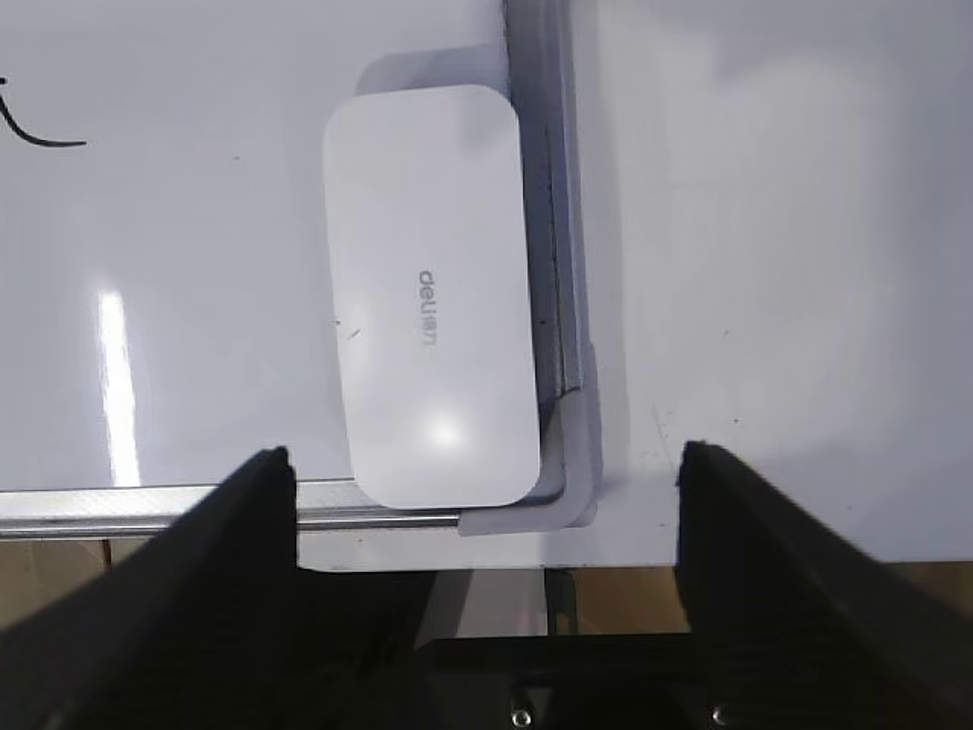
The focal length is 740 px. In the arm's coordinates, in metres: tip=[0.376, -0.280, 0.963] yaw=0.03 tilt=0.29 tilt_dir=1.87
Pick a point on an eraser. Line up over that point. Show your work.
Eraser: pixel (429, 358)
Where the gripper would land: (503, 371)
Offset right in the picture ≈ -0.023 m
Offset up in the picture ≈ 0.004 m
Picture right, in the arm's axes = (cos(yaw), sin(yaw)) = (cos(0.03), sin(0.03)) = (1.000, 0.030)
Picture up, in the arm's axes = (-sin(yaw), cos(yaw)) = (-0.030, 1.000)
Move = offset right · picture right + offset up · picture up = -0.023 · (1.000, 0.030) + 0.004 · (-0.030, 1.000) = (-0.023, 0.003) m
New position = tip + move = (0.376, -0.280) + (-0.023, 0.003) = (0.353, -0.277) m
Distance to move = √((-0.023)² + 0.003²) = 0.023 m
Already lined up (within 0.02 m)? 0.023 ≥ 0.02, so no
